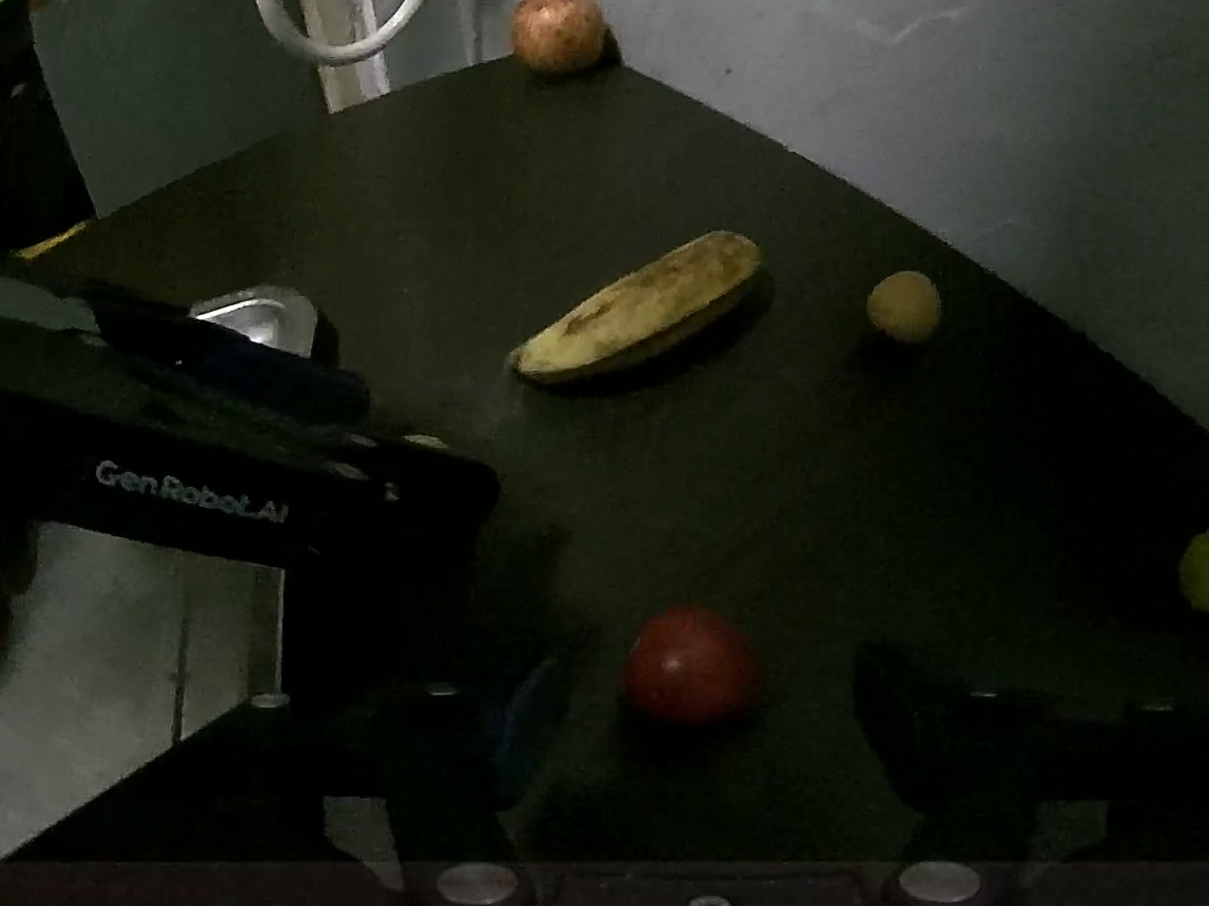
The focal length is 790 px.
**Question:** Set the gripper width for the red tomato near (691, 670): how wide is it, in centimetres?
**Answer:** Probably around 3.0 cm.

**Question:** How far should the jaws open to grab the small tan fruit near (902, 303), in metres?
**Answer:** It's about 0.027 m across.

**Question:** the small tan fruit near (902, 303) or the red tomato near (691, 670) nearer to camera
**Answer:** The red tomato is the nearer one.

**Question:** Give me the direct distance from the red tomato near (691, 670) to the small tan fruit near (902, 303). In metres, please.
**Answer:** I'd say 0.159 m.

